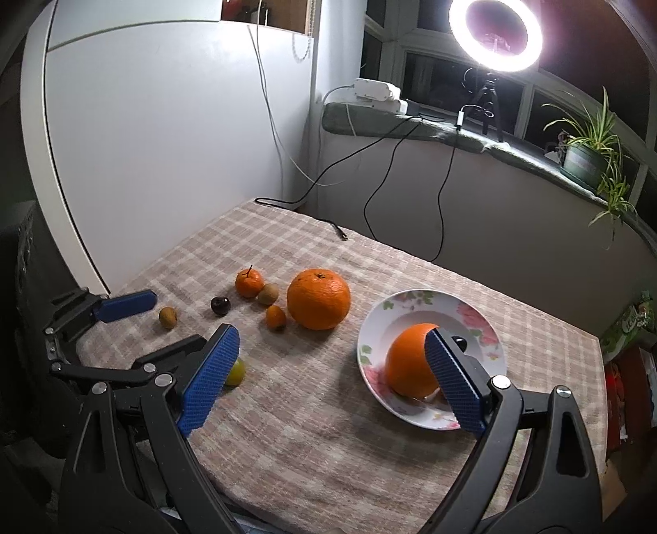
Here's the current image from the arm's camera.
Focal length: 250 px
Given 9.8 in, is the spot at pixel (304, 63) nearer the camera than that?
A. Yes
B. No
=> B
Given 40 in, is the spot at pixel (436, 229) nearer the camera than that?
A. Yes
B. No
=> A
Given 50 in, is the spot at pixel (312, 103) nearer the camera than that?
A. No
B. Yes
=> B
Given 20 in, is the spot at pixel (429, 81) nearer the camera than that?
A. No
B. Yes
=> A
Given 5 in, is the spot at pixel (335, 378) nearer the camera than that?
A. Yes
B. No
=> B
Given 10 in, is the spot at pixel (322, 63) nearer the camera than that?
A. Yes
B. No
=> B
